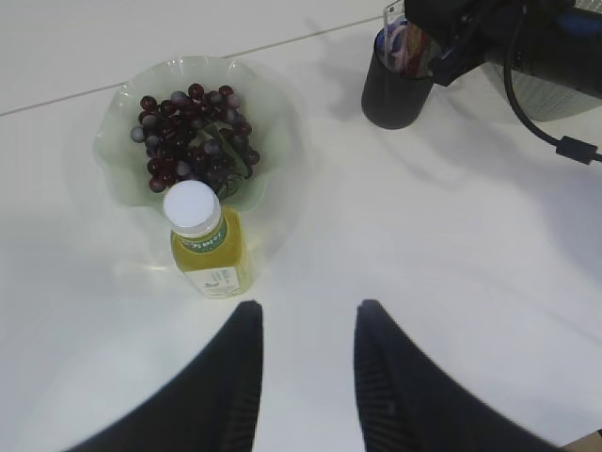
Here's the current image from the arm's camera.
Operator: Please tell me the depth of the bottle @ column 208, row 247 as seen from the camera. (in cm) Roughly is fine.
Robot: About 38 centimetres from the camera.
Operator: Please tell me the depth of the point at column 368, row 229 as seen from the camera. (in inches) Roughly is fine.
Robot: It's 22 inches away.
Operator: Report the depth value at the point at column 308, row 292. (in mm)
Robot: It's 521 millimetres away.
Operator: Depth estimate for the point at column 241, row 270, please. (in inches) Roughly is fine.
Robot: About 17 inches.
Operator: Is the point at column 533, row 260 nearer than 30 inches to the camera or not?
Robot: Yes
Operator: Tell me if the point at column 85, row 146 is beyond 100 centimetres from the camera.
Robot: No
